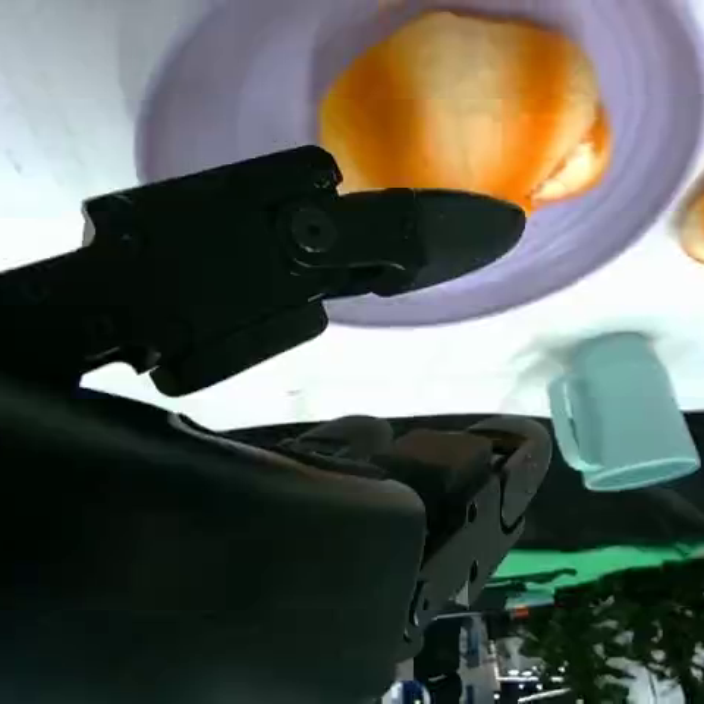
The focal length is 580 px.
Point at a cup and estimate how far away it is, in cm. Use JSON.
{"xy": [621, 412], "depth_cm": 38.6}
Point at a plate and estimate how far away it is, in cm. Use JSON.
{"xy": [657, 176], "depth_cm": 23.0}
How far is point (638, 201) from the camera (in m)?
0.243
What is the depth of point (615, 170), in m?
0.236
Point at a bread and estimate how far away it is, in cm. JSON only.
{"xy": [467, 103], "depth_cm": 16.7}
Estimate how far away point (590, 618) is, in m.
3.608
